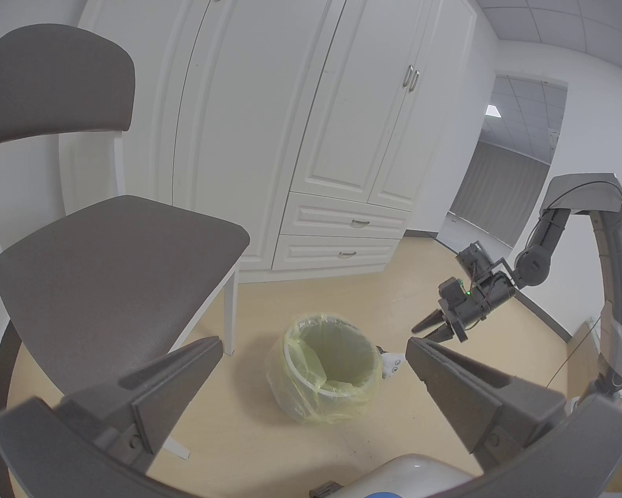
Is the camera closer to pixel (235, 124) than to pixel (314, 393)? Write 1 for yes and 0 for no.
0
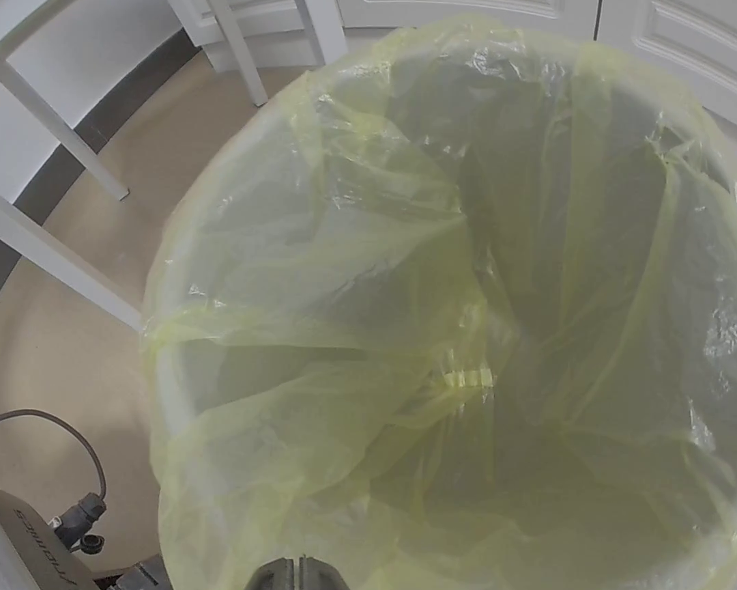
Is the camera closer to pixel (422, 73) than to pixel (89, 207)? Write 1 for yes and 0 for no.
1
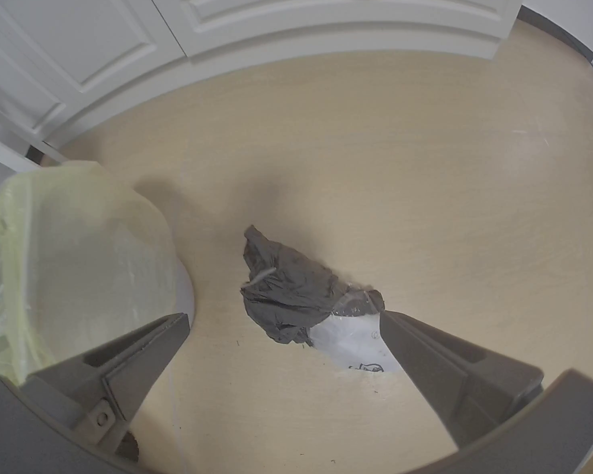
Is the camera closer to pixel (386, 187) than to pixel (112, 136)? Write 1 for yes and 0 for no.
1
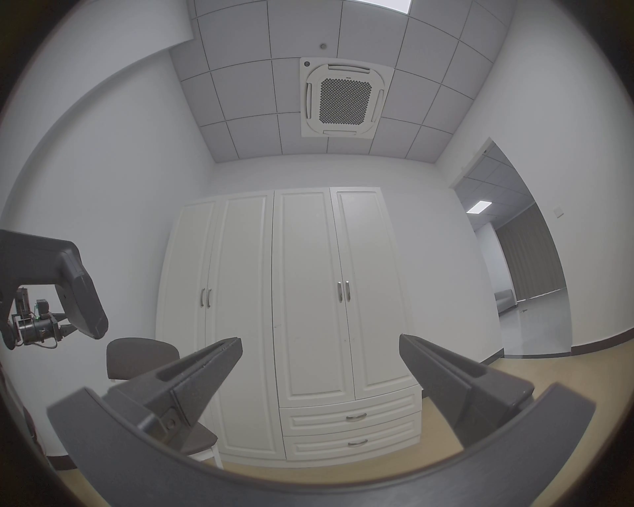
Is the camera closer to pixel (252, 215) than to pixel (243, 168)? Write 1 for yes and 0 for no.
1
